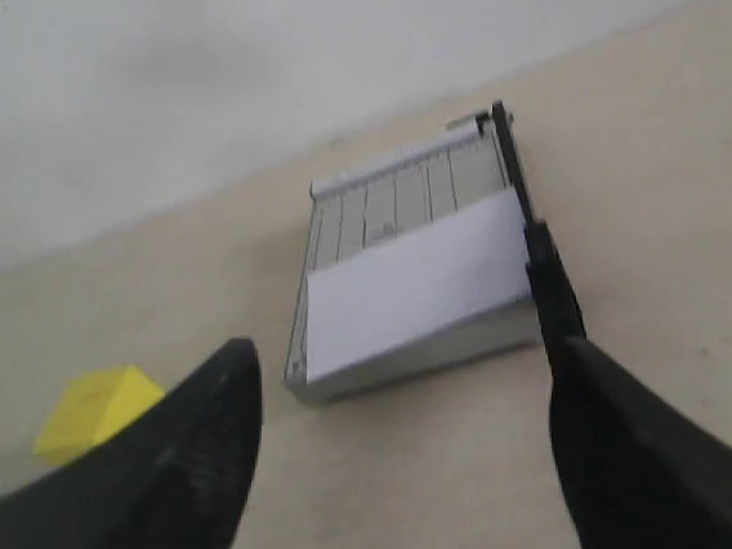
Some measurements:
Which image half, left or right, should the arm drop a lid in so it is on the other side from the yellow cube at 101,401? right
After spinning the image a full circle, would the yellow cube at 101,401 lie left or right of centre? left
